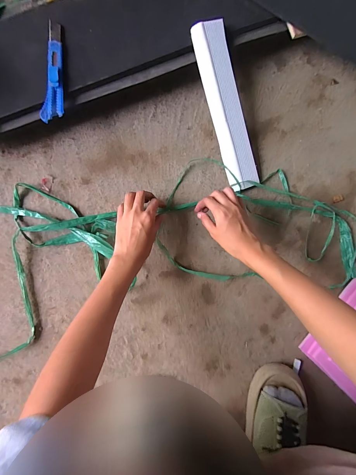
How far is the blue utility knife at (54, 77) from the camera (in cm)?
40.9
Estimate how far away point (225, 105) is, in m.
0.452
